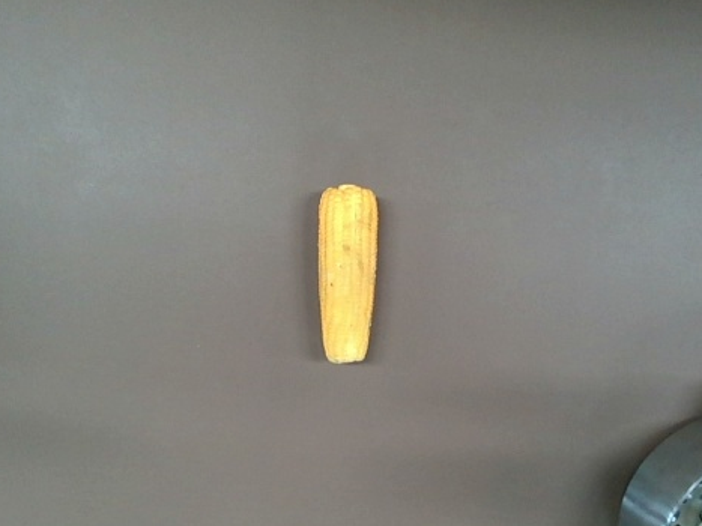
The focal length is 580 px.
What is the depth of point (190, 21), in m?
0.50
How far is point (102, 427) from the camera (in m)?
0.56
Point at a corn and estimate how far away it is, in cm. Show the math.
Position in the image: (349, 206)
Edge pixels: (347, 185), (347, 361)
Apparent size = 361 - 185 = 176 px
Real size: about 15.2 cm
Depth = focal length * real size / apparent size = 580 * 15.2 / 176 = 50.1 cm
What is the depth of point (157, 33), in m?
0.50
